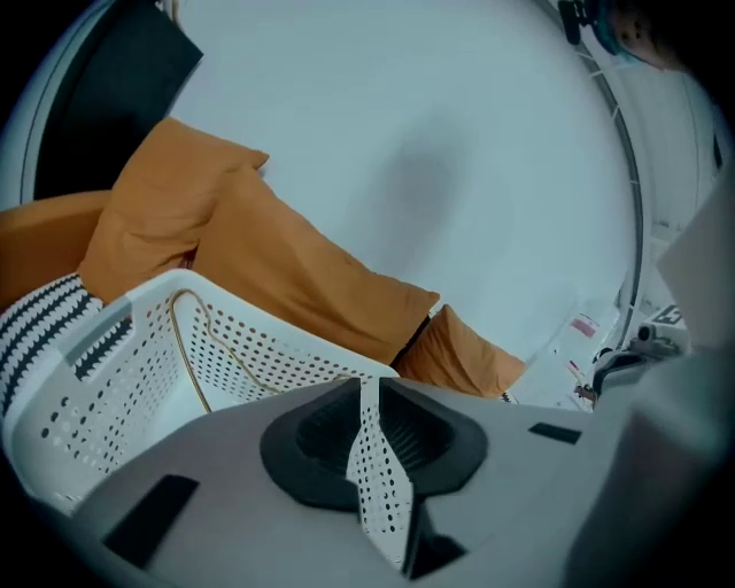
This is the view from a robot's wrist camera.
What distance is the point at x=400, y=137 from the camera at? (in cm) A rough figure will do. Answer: 37 cm.
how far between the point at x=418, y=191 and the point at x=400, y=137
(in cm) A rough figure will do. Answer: 16 cm.
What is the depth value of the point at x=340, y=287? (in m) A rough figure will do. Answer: 0.30 m.
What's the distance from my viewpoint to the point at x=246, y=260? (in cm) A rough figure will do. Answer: 25 cm.
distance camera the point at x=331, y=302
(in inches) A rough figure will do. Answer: 11 in.
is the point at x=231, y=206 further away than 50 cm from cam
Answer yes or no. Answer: No.
